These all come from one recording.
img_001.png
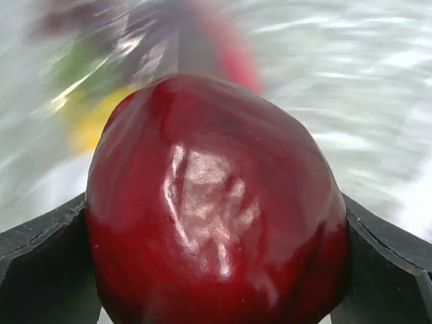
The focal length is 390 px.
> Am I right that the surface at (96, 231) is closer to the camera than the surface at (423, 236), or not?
Yes.
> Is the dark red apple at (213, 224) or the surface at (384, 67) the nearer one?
The dark red apple at (213, 224).
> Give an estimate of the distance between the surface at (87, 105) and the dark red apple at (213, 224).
About 36.4 centimeters.
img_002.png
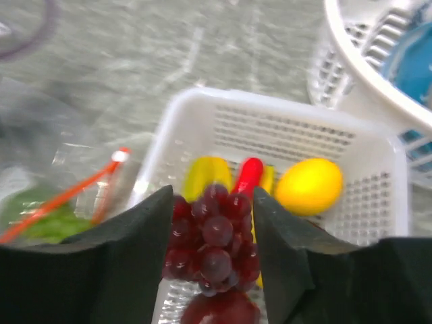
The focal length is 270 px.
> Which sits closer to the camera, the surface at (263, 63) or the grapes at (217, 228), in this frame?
The grapes at (217, 228).
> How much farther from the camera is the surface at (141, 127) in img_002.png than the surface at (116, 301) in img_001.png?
31.8 centimeters.
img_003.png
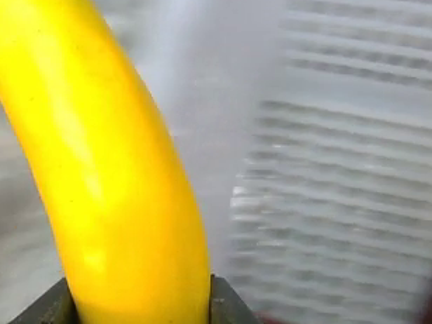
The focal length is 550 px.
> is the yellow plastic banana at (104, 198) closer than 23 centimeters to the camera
Yes.
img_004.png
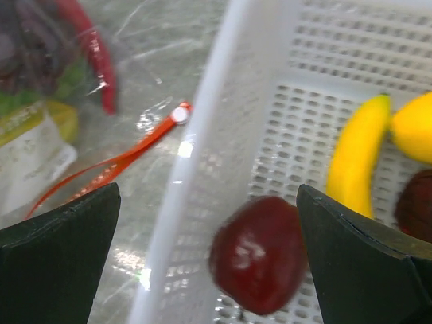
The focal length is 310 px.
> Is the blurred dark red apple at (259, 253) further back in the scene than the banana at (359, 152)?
No.
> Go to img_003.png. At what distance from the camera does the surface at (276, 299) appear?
About 28.5 centimeters.
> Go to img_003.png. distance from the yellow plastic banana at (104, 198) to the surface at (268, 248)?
About 19.1 centimeters.
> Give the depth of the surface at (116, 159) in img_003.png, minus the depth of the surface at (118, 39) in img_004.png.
-23.4 centimeters.
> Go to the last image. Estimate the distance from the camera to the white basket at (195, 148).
About 20.6 centimeters.
